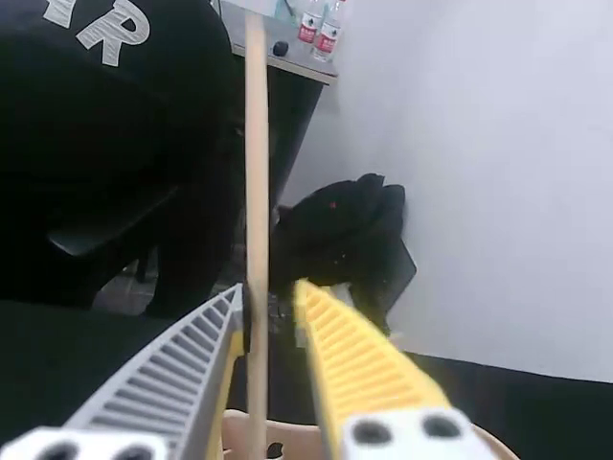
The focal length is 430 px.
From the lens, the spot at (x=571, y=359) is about 680 mm away.
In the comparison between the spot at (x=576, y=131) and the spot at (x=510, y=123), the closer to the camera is the spot at (x=576, y=131).
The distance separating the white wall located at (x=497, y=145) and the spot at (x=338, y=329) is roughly 877 mm.
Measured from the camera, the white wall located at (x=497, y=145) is 872 mm away.
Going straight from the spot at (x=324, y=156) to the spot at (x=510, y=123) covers 880 mm.
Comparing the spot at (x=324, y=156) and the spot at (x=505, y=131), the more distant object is the spot at (x=324, y=156).
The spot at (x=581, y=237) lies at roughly 680 mm from the camera.
